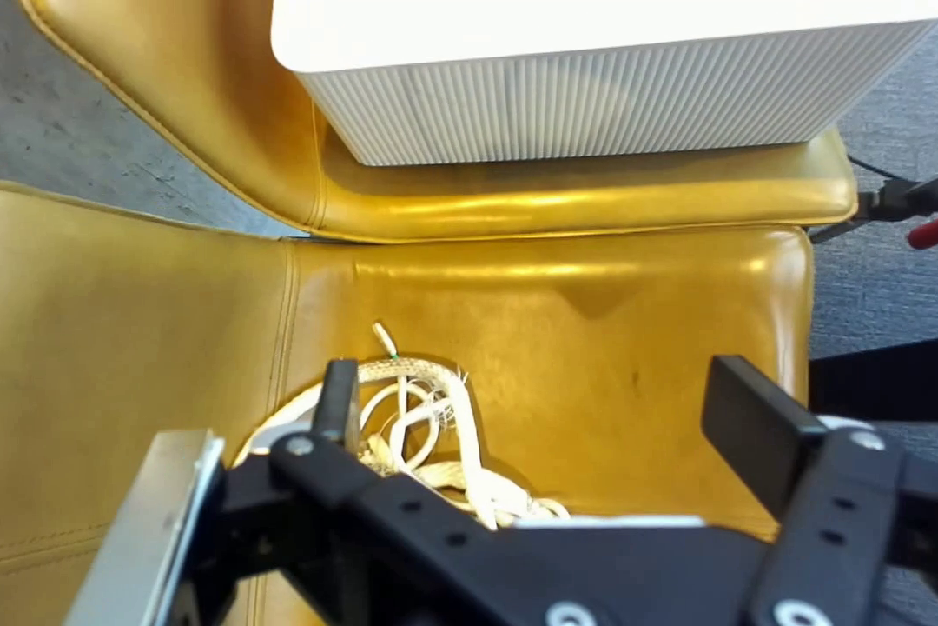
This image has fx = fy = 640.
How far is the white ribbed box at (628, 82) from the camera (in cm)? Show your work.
Actual span ≈ 34.0 cm
Endpoints: (302, 82), (875, 82)
Span in the image = 875 - 302 = 573 px
Distance from the camera = focal length · actual span / span in the image = 640 · 34.0 / 573 = 38.0 cm
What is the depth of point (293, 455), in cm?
11.3
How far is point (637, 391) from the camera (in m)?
0.488
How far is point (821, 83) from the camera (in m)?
0.378
